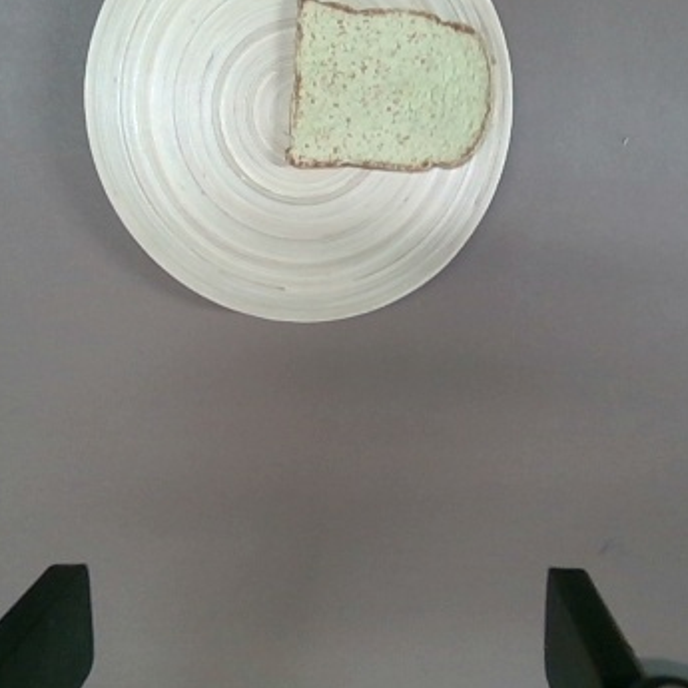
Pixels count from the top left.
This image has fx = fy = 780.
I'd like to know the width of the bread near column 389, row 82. 13.9cm
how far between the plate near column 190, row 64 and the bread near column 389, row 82 13.9cm
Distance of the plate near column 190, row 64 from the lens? 53.4cm
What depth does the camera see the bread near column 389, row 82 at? 54.8cm
